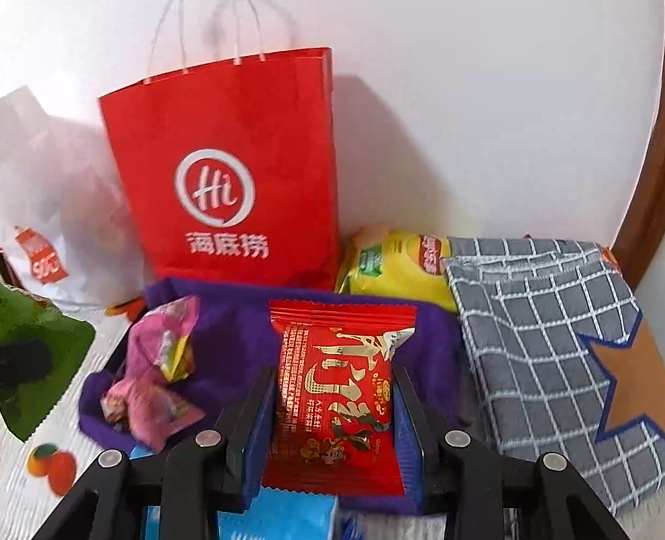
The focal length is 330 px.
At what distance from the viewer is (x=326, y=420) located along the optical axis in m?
0.097

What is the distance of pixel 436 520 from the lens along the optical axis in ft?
0.641

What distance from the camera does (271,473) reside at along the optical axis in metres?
0.094

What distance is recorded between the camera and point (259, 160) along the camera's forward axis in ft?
0.904

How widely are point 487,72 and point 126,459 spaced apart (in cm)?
42.7

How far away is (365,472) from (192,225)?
0.310m

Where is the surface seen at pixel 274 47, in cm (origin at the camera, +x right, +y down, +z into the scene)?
(-6.3, -24.7, 30.4)

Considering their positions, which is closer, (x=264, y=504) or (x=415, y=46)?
(x=264, y=504)

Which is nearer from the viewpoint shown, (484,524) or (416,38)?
(484,524)

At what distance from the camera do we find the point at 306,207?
30.1 cm

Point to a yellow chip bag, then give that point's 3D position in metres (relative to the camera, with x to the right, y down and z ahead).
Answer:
(396, 269), at (0.073, -0.001, 0.375)

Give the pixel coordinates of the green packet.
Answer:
(68, 342)

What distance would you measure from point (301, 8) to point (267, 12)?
0.037m

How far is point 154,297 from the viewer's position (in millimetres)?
356

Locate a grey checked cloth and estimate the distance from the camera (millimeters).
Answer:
[552,334], 303 millimeters

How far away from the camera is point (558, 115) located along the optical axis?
1.023ft

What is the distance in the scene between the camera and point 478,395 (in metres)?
0.257

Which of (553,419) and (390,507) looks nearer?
(390,507)

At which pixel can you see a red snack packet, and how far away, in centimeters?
[337,393], 10.1 centimeters

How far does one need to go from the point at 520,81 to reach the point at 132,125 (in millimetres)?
418

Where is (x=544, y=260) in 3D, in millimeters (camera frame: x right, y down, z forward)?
(261, -16, 351)
